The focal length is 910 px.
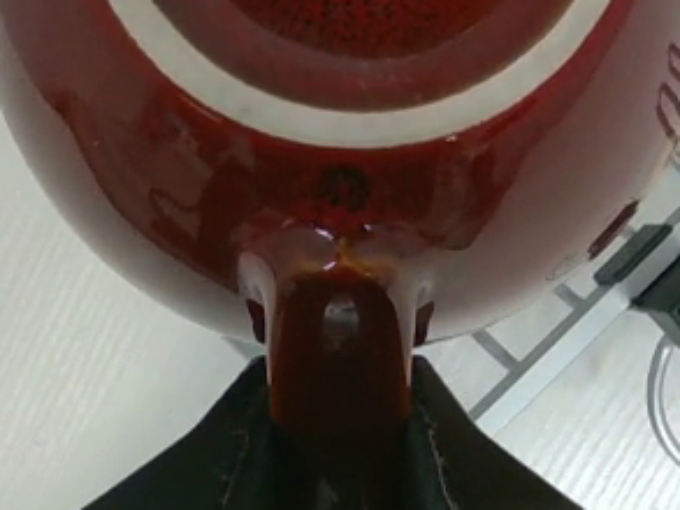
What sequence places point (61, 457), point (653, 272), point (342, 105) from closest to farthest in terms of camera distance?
point (342, 105) < point (653, 272) < point (61, 457)

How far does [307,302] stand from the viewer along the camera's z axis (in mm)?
109

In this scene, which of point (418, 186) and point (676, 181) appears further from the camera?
point (676, 181)

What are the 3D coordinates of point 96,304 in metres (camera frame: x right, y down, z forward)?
(-0.077, 0.016, 0.284)

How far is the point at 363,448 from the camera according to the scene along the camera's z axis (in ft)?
0.375

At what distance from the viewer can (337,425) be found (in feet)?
0.370

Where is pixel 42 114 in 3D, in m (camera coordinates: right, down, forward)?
(-0.039, -0.018, 0.118)

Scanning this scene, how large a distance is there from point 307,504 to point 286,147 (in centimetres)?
4.7

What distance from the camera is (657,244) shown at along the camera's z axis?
0.704ft

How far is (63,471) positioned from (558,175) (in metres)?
0.221

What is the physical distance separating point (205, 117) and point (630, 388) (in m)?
0.222

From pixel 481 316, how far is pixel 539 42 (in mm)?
43

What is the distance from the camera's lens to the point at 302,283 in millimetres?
110

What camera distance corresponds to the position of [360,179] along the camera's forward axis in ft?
0.349

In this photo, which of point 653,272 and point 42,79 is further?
point 653,272

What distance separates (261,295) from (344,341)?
0.014 meters

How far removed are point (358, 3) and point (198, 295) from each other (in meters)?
0.045

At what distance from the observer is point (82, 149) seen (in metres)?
0.116

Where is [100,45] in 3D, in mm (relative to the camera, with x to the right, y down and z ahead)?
(-28, -25, 107)

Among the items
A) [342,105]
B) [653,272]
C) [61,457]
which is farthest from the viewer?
[61,457]

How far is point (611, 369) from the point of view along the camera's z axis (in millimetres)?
289

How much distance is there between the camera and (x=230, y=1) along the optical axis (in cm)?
10.8

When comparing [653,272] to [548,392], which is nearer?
[653,272]
